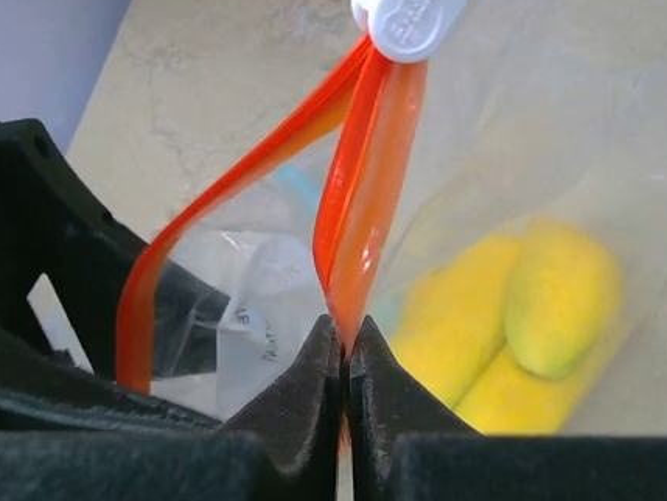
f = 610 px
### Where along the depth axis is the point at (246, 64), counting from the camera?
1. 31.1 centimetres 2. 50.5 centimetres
2

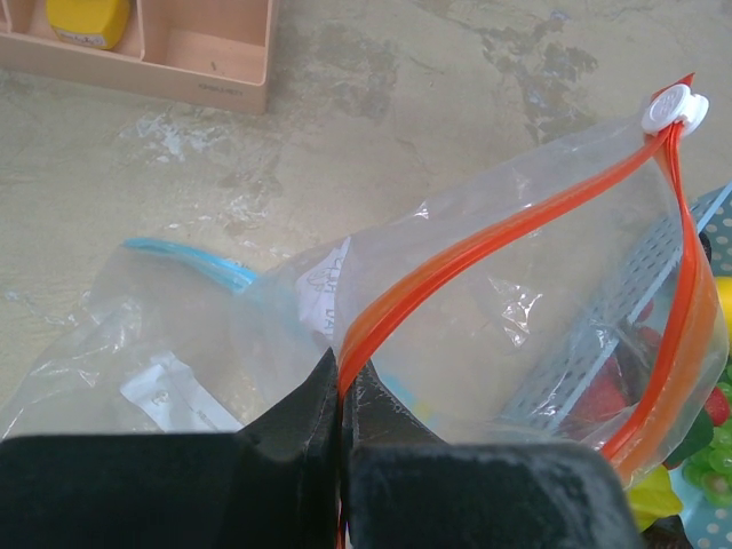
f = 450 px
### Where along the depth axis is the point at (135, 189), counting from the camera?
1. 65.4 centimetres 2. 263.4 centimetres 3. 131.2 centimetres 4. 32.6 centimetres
4

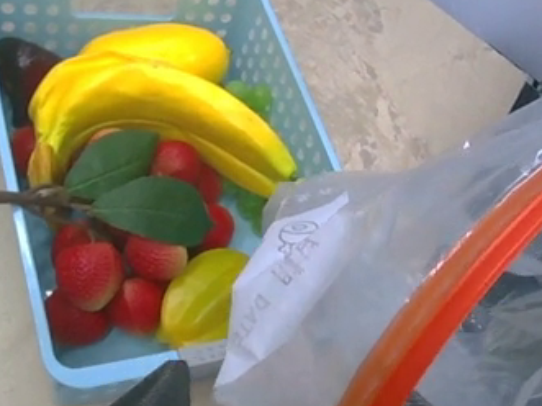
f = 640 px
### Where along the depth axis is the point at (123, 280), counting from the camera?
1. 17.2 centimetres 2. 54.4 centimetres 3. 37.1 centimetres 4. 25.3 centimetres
3

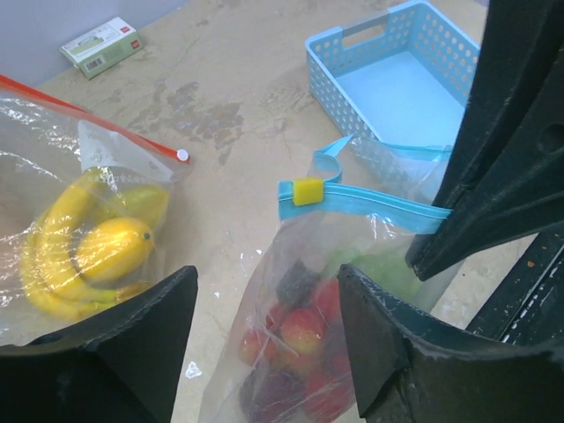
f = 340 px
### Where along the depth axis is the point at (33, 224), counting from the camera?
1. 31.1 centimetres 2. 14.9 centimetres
1

